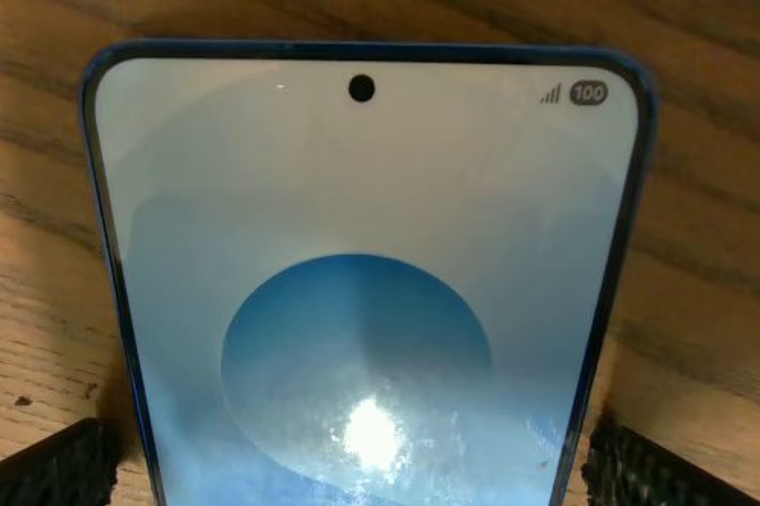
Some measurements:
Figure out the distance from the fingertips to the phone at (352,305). Looks like 35 millimeters.
